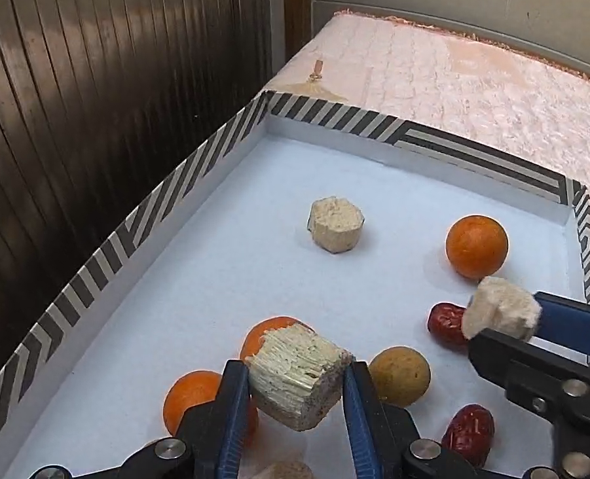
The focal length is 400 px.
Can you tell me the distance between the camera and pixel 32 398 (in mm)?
134

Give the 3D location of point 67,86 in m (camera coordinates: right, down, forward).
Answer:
(-0.194, -0.136, 0.290)

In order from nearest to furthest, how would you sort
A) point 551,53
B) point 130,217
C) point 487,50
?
1. point 130,217
2. point 487,50
3. point 551,53

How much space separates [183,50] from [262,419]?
449mm

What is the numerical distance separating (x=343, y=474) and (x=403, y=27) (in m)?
0.592

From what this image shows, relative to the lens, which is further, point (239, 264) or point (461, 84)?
point (461, 84)

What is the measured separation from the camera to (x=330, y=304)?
0.186 meters

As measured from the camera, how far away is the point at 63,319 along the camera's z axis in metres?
0.147

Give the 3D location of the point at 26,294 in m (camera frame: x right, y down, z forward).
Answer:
(-0.231, 0.042, 0.290)

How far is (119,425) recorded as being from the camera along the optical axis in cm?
14.1

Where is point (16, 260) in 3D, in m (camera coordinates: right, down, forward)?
(-0.229, 0.012, 0.274)

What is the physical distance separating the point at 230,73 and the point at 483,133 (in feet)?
1.347

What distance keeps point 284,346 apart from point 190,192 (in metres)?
0.130

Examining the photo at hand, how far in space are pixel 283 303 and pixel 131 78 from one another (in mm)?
318

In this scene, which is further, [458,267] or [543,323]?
[458,267]

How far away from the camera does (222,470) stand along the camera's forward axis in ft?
0.233

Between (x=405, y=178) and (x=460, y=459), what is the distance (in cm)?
20.6

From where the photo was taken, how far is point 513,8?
58.3 cm

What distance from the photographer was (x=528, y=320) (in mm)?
121

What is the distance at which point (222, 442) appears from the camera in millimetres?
79

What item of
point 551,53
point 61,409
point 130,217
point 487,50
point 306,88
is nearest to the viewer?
point 61,409

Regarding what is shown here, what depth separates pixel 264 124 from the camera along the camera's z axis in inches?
10.80
